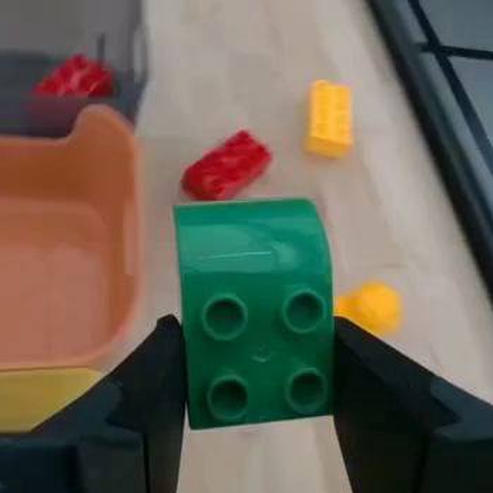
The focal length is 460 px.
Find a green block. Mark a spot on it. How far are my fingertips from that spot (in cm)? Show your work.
Where the fingertips would meet: pixel (249, 337), depth ≈ 10.9 cm
Green block: pixel (255, 311), depth ≈ 8.9 cm
Ahead = object depth - fingertip depth = 8.9 - 10.9 = -2.0 cm
Right of the fingertips ≈ -0.1 cm
Down from the fingertips ≈ -0.8 cm
Distance = √(ahead² + right² + down²) = √((-2.0)² + (-0.1)² + (-0.8)²) = 2.2 cm
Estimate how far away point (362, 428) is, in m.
0.079
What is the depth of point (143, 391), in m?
0.069
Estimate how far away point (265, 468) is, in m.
0.249
